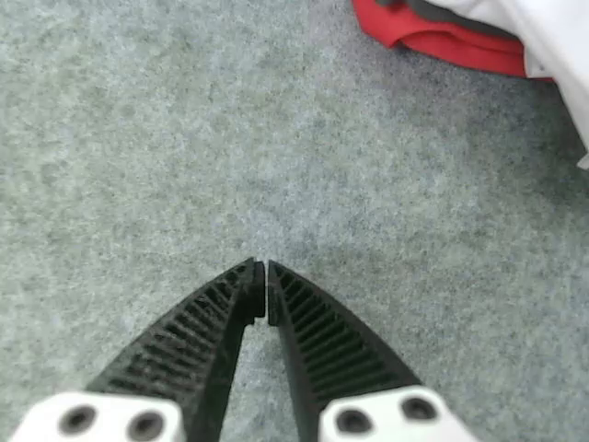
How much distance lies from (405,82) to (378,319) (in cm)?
8.0

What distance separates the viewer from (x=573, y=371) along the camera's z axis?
0.446ft

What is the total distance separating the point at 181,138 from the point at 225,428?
95 millimetres

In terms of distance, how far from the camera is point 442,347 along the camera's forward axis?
0.136 metres

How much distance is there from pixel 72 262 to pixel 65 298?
0.038 feet

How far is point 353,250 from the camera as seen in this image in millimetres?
138

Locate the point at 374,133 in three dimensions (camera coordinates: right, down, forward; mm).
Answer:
(29, -28, 142)

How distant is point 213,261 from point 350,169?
5.5 centimetres

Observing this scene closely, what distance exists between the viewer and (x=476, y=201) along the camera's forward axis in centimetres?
14.0

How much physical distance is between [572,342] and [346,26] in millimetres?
130

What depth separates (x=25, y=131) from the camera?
14.1 centimetres

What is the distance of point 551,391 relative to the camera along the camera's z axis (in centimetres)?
13.5

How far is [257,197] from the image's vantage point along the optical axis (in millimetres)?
140

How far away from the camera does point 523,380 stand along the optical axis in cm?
13.5

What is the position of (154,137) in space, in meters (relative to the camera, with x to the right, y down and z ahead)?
(-0.046, -0.026, 0.141)

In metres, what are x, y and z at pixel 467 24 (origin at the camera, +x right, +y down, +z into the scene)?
(0.052, -0.056, 0.123)

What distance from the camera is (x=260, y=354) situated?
13.5 centimetres
